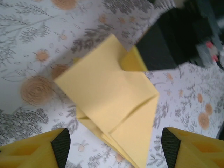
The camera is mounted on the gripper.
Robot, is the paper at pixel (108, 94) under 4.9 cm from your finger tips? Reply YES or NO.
NO.
